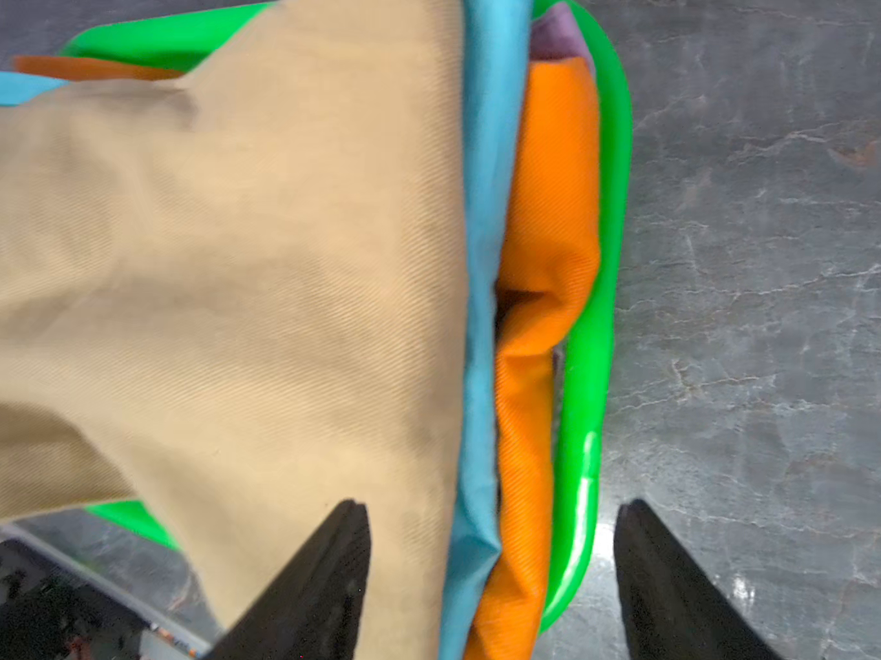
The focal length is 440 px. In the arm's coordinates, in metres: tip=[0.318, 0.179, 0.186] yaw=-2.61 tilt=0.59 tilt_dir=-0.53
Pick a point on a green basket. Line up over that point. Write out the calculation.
Green basket: pixel (163, 42)
Spot straight below the gripper: (540, 445)
Error right in the image ≈ -0.208 m
Error up in the image ≈ 0.178 m
Image right, in the arm's axes = (cos(yaw), sin(yaw)) = (cos(-2.61), sin(-2.61)) = (-0.862, -0.507)
Image up, in the arm's axes = (-sin(yaw), cos(yaw)) = (0.507, -0.862)
Move = error right × image right + error up × image up = -0.208 × (-0.862, -0.507) + 0.178 × (0.507, -0.862) = (0.270, -0.048) m
New position = tip + move = (0.318, 0.179) + (0.270, -0.048) = (0.588, 0.131) m
Length of the move = √(0.270² + (-0.048)²) = 0.274 m
Lined up before moving (within 0.02 m)? 0.274 ≥ 0.02, so no
